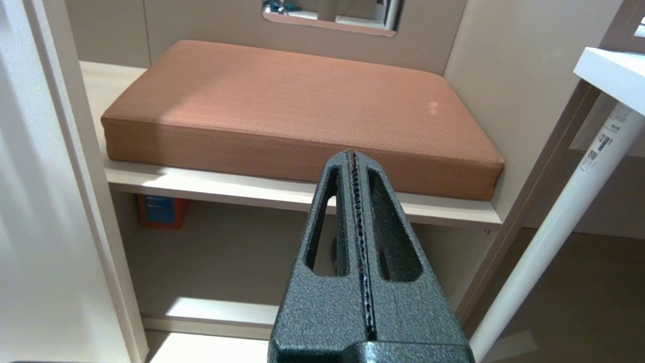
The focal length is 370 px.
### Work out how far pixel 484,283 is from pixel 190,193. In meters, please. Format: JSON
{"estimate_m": 0.583}

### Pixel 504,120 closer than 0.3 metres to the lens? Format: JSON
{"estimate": false}

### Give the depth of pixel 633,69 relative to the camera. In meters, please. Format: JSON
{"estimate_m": 0.415}

